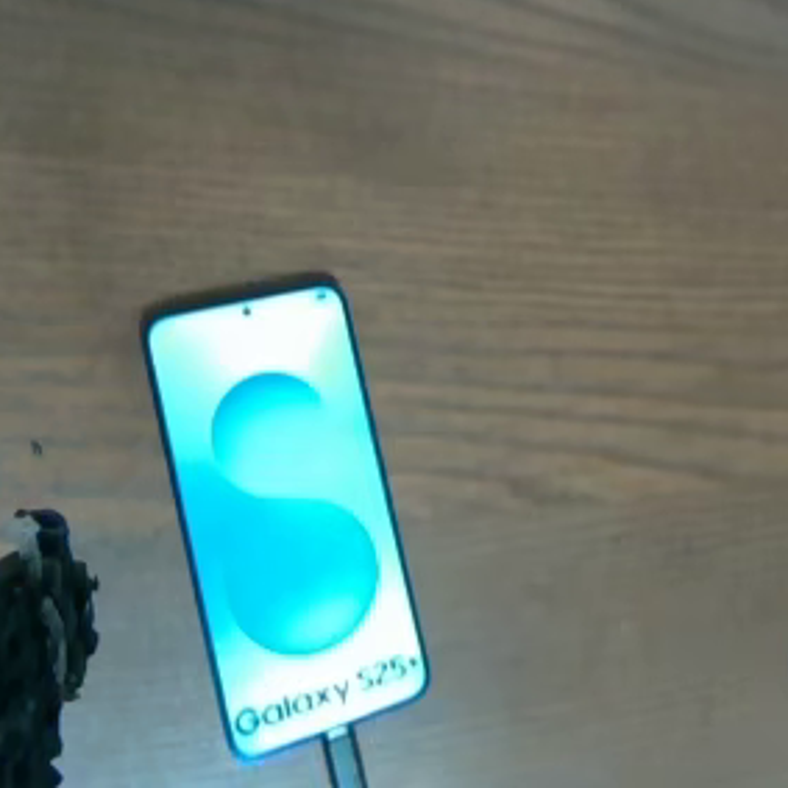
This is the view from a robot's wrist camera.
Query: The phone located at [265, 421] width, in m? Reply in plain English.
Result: The phone located at [265, 421] is approximately 0.073 metres in width.
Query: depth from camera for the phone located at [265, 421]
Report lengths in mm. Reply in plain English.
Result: The phone located at [265, 421] lies at roughly 325 millimetres from the camera.
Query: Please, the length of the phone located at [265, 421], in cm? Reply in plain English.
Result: The longest measurement of the phone located at [265, 421] is around 16.0 centimetres.
